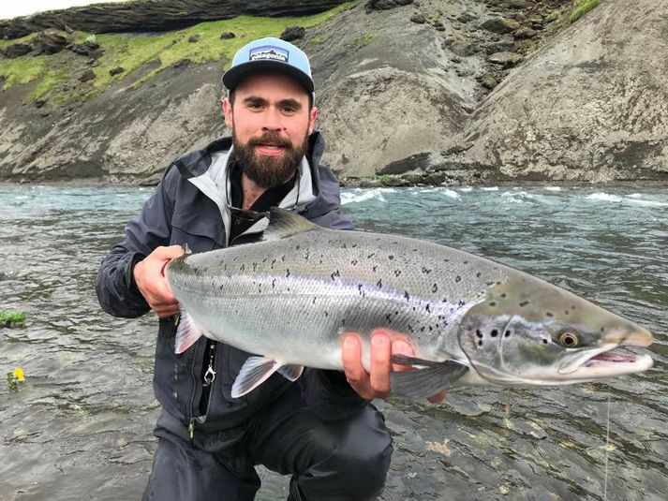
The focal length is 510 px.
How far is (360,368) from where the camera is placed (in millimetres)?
2473

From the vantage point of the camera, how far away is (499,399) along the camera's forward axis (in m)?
4.67

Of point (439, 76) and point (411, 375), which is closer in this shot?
point (411, 375)

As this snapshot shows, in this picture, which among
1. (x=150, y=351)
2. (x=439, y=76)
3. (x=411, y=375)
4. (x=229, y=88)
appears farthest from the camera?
(x=439, y=76)

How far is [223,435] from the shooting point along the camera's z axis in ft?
9.87

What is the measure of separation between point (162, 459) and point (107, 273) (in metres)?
1.20

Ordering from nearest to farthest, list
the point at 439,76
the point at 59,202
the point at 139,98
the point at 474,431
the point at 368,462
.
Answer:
1. the point at 368,462
2. the point at 474,431
3. the point at 59,202
4. the point at 439,76
5. the point at 139,98

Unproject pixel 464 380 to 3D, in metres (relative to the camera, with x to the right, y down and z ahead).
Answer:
(0.61, 0.61, 2.38)

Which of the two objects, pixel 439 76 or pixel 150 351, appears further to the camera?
pixel 439 76

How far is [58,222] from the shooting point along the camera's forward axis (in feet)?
53.2

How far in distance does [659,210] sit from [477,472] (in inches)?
551

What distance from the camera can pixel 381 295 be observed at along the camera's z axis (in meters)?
2.49

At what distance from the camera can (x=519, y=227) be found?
12.9 meters

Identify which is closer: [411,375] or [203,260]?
[411,375]

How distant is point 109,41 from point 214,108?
3276 centimetres

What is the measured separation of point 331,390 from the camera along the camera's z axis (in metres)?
2.75

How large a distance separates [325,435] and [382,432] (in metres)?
0.39

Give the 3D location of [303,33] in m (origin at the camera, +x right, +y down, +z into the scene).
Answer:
(-2.73, -19.18, 44.97)

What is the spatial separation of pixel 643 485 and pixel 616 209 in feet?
44.7

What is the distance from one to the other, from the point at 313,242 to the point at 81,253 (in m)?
9.96

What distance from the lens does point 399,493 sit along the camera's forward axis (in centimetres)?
342

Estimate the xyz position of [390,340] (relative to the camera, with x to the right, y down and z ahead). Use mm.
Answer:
(268, 428, 2428)

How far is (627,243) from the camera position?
1051 centimetres
